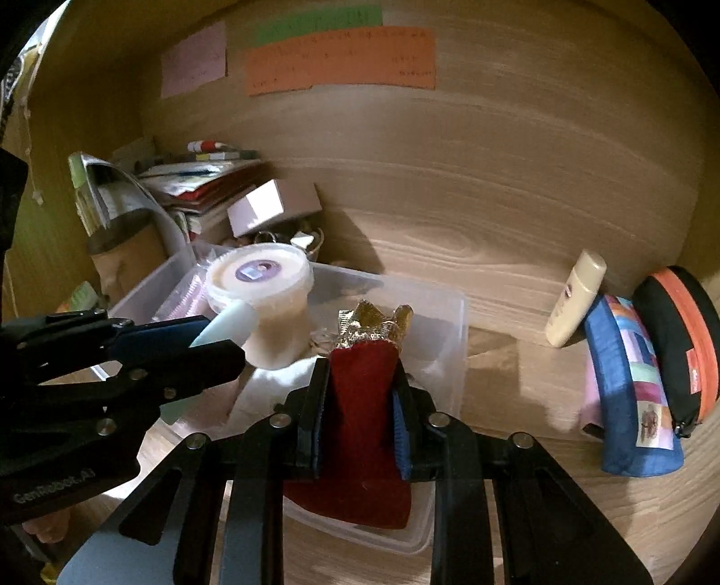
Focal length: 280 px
How far off is the cream tube from whoever took this picture, in centimetres? Leave out the unit. Not visible? Then just say none.
19.9
Any container in view? Write 1 for yes and 0 for no.
1
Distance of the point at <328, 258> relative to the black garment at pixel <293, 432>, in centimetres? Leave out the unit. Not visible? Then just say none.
none
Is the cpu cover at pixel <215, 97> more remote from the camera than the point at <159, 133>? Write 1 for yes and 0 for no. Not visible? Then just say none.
none
Measure how far the point at <256, 273> and the point at <559, 124> are from each other. Answer in centimetres. Leave out the unit.
27.2
